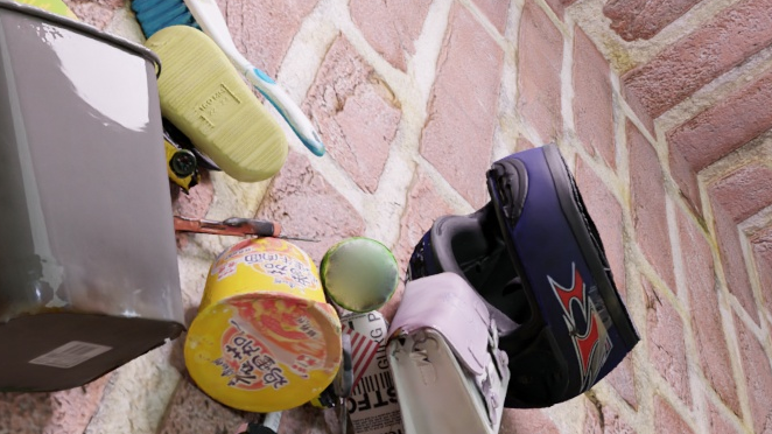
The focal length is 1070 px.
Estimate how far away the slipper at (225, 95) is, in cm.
108.3
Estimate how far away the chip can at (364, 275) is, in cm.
109.1
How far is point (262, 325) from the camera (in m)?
0.919
